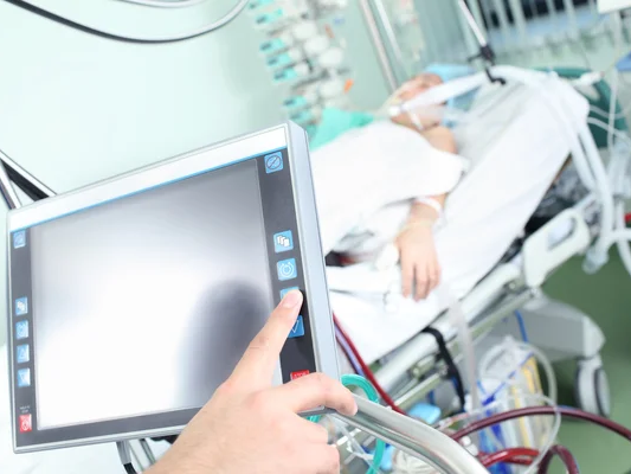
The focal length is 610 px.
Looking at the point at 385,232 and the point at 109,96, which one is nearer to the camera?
the point at 385,232

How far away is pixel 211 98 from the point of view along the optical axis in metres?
2.16

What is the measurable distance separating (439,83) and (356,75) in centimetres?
86

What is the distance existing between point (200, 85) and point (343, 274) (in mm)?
1135

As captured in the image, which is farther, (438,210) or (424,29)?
(424,29)

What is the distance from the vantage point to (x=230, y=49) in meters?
2.23

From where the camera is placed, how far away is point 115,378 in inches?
27.2

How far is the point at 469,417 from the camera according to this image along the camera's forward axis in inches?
51.9

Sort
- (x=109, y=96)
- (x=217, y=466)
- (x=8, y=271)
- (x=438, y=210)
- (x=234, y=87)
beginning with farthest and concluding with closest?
(x=234, y=87)
(x=109, y=96)
(x=438, y=210)
(x=8, y=271)
(x=217, y=466)

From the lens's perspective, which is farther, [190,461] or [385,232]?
[385,232]

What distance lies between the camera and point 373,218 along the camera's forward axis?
143 centimetres

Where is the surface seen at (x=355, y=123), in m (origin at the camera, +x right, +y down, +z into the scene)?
(0.12, -0.34, 1.82)

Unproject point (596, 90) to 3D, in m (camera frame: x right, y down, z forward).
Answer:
(0.78, -0.41, 1.69)

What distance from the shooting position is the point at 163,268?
2.20ft

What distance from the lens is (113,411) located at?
684 millimetres

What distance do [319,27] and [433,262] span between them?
137 cm

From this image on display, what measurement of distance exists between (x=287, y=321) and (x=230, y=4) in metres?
1.95

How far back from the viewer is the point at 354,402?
53cm

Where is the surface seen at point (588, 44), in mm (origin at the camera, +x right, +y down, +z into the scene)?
(955, -672, 2121)

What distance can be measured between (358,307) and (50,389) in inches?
26.0

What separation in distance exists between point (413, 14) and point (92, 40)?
122cm

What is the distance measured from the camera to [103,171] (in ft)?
6.11

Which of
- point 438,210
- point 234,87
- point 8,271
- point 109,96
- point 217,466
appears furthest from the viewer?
point 234,87
